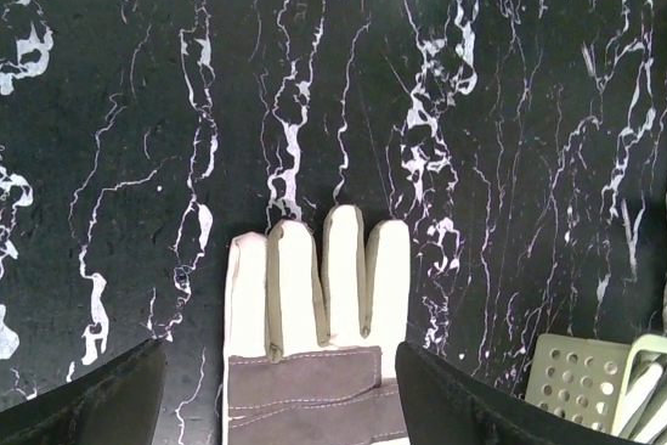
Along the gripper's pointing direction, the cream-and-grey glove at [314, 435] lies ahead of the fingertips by 5 cm.
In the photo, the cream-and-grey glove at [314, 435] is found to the right of the gripper.
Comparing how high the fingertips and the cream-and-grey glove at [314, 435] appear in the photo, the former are higher.
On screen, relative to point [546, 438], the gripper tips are higher.
